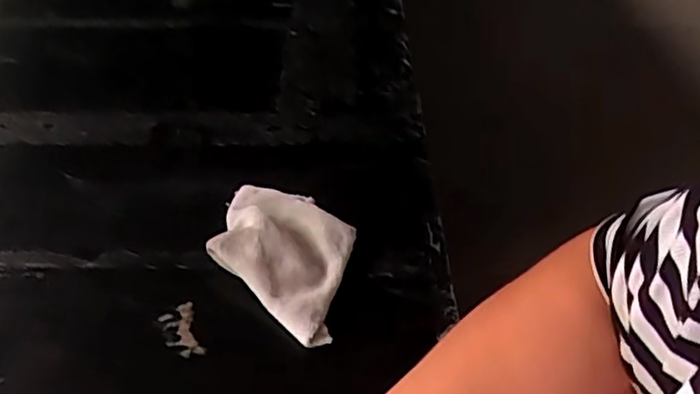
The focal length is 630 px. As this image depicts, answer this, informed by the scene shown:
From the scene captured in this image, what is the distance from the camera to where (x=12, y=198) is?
2.386 ft

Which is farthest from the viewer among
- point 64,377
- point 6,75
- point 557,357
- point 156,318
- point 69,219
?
point 6,75

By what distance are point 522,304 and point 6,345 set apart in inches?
17.76

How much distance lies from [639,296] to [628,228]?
0.05 m

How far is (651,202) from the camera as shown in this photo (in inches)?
15.32

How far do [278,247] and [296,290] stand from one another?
5.0cm

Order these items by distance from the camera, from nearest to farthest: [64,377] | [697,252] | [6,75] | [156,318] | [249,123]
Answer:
[697,252], [64,377], [156,318], [249,123], [6,75]

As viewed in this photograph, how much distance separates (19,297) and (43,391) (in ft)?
0.40

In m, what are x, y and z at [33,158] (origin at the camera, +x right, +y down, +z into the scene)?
(-0.399, -0.049, 0.792)

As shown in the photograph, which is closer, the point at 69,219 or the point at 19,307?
the point at 19,307

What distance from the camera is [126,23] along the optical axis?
3.539 feet

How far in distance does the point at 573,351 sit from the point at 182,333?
356 millimetres

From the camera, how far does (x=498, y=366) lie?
375mm

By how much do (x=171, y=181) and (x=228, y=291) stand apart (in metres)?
0.19

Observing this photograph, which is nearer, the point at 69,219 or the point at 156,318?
the point at 156,318

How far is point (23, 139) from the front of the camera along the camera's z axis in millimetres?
831

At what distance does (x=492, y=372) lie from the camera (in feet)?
1.24

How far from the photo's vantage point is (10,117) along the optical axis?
0.85 m

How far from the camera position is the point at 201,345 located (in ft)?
1.86

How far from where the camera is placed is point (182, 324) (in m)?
0.59

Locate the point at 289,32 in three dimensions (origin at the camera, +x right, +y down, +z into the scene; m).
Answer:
(-0.103, -0.279, 1.068)

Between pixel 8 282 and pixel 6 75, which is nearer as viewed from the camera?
pixel 8 282

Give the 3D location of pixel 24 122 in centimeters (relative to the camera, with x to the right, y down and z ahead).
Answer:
(-44.1, -10.0, 85.2)
